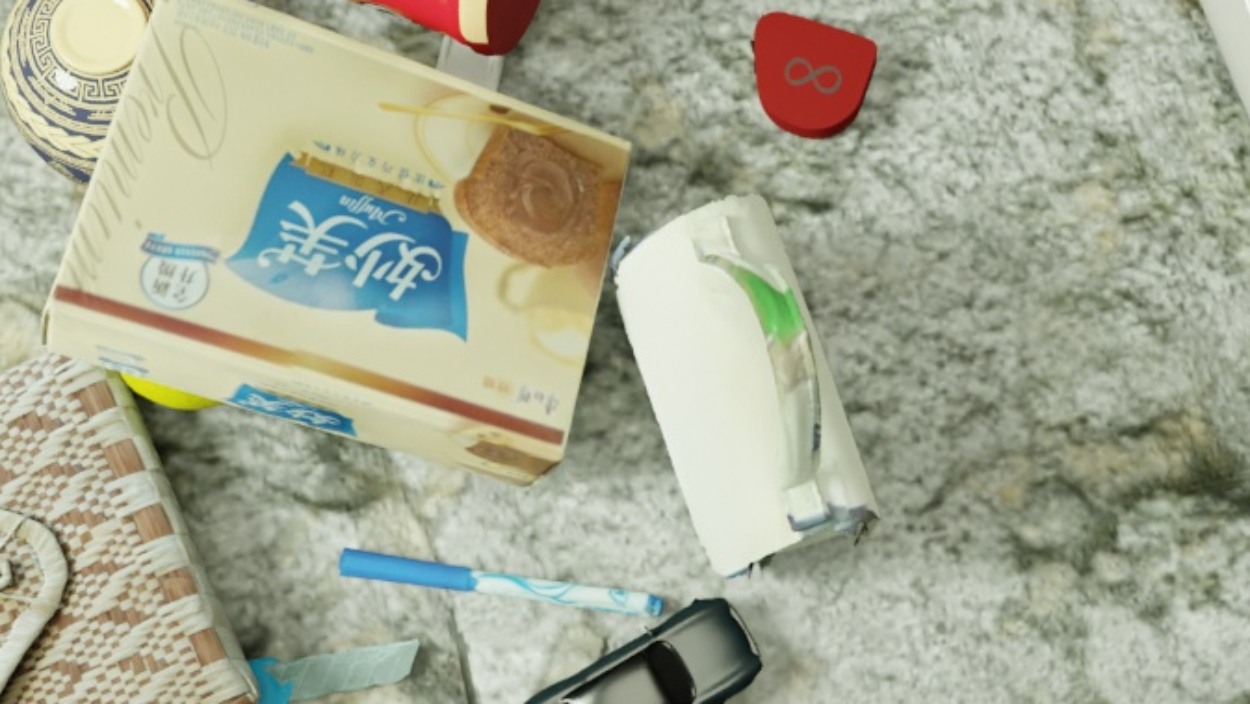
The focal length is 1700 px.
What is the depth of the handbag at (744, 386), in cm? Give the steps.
Edges: (681, 214), (795, 545)
True size across the line of sight ≈ 14.1 cm
Apparent size = √((795 - 681)² + (545 - 214)²) = 350 px
Depth = focal length · true size / apparent size = 1700 · 14.1 / 350 = 68.5 cm
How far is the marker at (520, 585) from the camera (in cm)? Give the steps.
Edges: (337, 560), (664, 610)
True size across the line of sight ≈ 14.4 cm
Apparent size = √((664 - 337)² + (610 - 560)²) = 331 px
Depth = focal length · true size / apparent size = 1700 · 14.4 / 331 = 74.0 cm
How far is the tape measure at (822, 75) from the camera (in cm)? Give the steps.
Edges: (812, 19), (812, 138)
True size across the line of sight ≈ 5.6 cm
Apparent size = 138 - 19 = 119 px
Depth = focal length · true size / apparent size = 1700 · 5.6 / 119 = 80.0 cm
